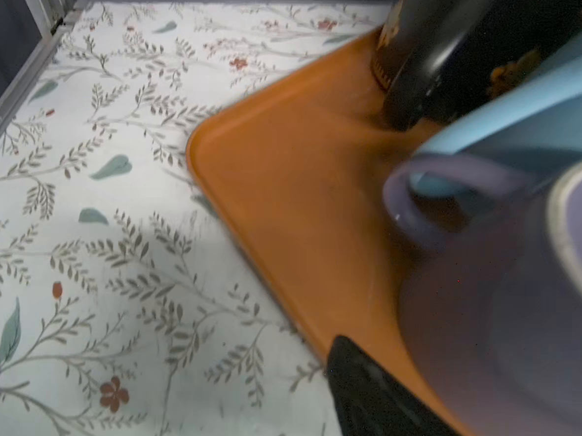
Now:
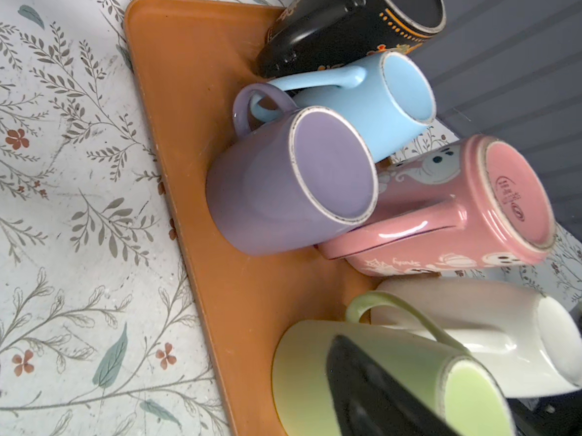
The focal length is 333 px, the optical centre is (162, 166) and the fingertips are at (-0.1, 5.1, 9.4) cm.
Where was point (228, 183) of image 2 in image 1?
[454, 336]
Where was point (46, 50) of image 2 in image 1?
[117, 250]
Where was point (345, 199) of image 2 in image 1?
out of view
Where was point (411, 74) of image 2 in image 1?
out of view
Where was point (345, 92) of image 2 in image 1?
out of view
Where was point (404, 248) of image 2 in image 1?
out of view
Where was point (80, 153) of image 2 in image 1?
[196, 378]
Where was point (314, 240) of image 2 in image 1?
out of view
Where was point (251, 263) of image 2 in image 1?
out of view
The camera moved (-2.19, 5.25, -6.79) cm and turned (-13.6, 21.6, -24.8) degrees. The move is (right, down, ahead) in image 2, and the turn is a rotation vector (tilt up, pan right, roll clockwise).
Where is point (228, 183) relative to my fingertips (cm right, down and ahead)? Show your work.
Same point in image 1: (454, 336)
Lens distortion: small
Corrected for the turn = (454, 336) rotated by (13.6, -21.6, 24.8) degrees = (213, 283)
Disparity in y = 283 − 183 = 100 px
Pixels from centre = 283 − 166 = 117 px
Depth = (focal length × move down − pixels from centre × move ahead) / disparity = (333 × 5.25 − 117 × (-6.79)) / 100 = (1748.25 − (-794.43)) / 100 = 2542.68 / 100 = 25.4 cm
Right of the camera = (x − centre x) × depth / focal length = (228 − 162) × 25.4 / 333 = 5.0 cm
Down from the camera = (y − centre y) × depth / focal length = (183 − 166) × 25.4 / 333 = 1.3 cm
From the fingertips = (right, down, depth) − fingertips = (5.0, 1.3, 25.4) − (-0.1, 5.1, 9.4) = (5.1, -3.8, 16.0) cm
Would the fingertips close on that exact spot? no
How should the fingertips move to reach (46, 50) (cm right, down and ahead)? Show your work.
Same point in image 1: (117, 250)
Lens distortion: small
Corrected for the turn = (117, 250) rotated by (13.6, -21.6, 24.8) degrees = (-37, 118)
Disparity in x = -37 − 46 = -83 px
Pixels from centre = -37 − 162 = -199 px
Depth = (focal length × move right − pixels from centre × move ahead) / disparity = (333 × (-2.19) − (-199) × (-6.79)) / (-83) = (-729.27 − 1351.21) / (-83) = -2080.48 / (-83) = 25.1 cm
Right of the camera ≈ -8.8 cm
Down from the camera ≈ -8.2 cm
From the fingertips = (right, down, depth) − fingertips = (-8.8, -8.2, 25.1) − (-0.1, 5.1, 9.4) = (-8.7, -13.3, 15.7) cm
Would the fingertips close on that exact spot? no
